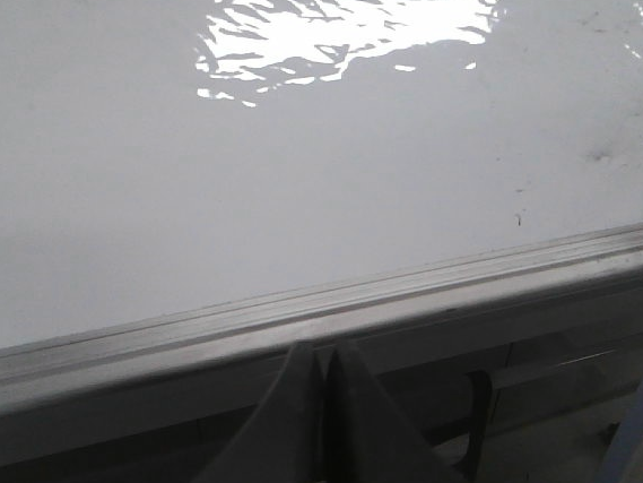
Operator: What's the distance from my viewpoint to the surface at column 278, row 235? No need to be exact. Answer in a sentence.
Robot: The surface at column 278, row 235 has a depth from the camera of 20 cm.
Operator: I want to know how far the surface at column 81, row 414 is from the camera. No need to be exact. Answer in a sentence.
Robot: The depth at the surface at column 81, row 414 is 17 cm.
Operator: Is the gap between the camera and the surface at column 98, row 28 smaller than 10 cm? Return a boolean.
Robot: false
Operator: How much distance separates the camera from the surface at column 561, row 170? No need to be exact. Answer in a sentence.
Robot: In this image, the depth of the surface at column 561, row 170 is roughly 22 cm.
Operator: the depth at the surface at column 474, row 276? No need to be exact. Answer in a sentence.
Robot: Judging by eye, the surface at column 474, row 276 is 21 cm from the camera.
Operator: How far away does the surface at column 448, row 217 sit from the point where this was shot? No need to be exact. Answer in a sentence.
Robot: The camera is separated from the surface at column 448, row 217 by 21 cm.
